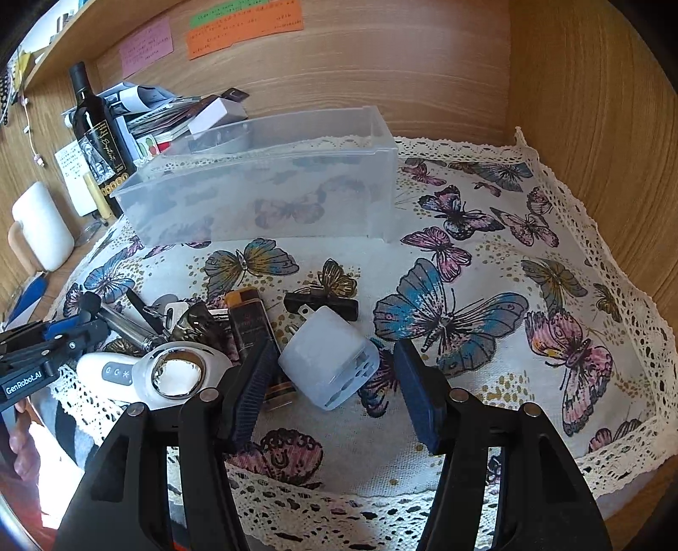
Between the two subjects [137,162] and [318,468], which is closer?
[318,468]

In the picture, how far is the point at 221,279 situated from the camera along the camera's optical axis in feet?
0.615

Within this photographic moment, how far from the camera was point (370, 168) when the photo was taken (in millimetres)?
158

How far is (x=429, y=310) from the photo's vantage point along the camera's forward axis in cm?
15.3

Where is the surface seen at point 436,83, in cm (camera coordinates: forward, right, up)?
(28.9, 15.6, 29.9)

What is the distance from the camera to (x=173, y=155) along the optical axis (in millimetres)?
262

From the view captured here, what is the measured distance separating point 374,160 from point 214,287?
0.475 feet

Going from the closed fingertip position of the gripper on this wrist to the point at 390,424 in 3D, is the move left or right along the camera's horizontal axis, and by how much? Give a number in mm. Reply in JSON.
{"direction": "right", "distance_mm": 26}

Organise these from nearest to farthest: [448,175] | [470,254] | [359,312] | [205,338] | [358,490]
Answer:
[358,490], [205,338], [359,312], [470,254], [448,175]

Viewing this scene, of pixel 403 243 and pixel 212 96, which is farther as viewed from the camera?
pixel 212 96

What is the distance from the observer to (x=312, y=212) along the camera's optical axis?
7.48 inches

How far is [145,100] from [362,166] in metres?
0.443

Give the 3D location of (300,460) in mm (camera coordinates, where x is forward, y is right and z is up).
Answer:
(101, -15, -83)

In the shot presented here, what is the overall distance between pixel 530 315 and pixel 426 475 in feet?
0.348

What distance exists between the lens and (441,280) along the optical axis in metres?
0.168

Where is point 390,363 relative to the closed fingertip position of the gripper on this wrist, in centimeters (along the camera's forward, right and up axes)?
(0.3, 2.9, -0.7)

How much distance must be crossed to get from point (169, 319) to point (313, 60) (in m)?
0.396

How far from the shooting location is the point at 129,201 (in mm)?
179

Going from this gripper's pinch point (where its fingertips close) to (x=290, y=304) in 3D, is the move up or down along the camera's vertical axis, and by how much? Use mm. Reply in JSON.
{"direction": "up", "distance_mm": 22}

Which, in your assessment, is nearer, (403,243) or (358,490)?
(358,490)

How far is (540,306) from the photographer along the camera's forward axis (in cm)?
12.6

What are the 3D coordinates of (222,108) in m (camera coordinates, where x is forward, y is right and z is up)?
(0.299, -0.163, 0.256)

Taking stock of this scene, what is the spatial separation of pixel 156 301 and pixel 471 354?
0.222 m

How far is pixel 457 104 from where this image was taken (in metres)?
0.306

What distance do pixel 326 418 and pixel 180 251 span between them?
196mm

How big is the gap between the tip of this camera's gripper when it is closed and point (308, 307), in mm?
41

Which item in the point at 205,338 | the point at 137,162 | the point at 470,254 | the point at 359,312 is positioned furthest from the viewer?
the point at 137,162
